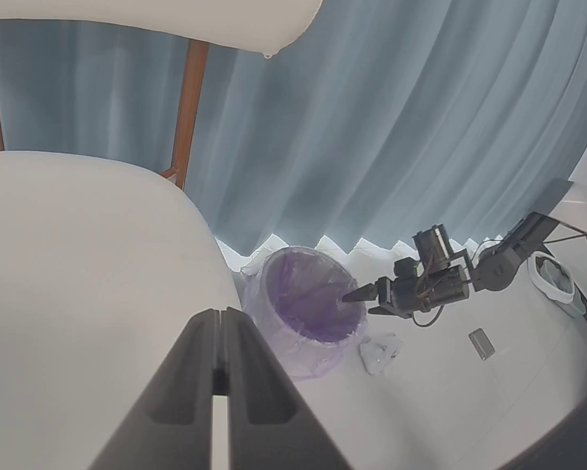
Compute the depth difference, the spot at (464, 109) minus the spot at (328, 50). Give it in cm. Format: JSON
Answer: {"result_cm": 32.3}
Which one is farther, camera-wise: the spot at (463, 71) or the spot at (169, 247)? Format: JSON
Answer: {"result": "spot at (463, 71)"}
I want to know how far the spot at (463, 71) is from the spot at (464, 109). Give it in cm. Format: JSON
Answer: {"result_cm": 15.2}
